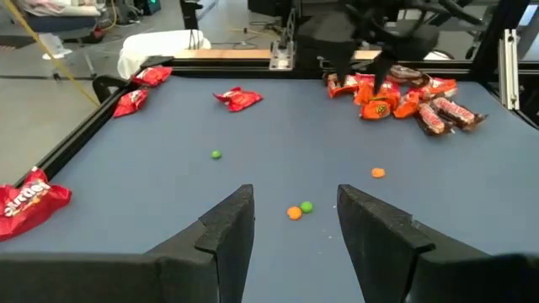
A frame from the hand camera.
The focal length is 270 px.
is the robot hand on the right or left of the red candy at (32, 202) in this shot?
right
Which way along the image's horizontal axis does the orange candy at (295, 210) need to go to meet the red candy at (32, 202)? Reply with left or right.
left
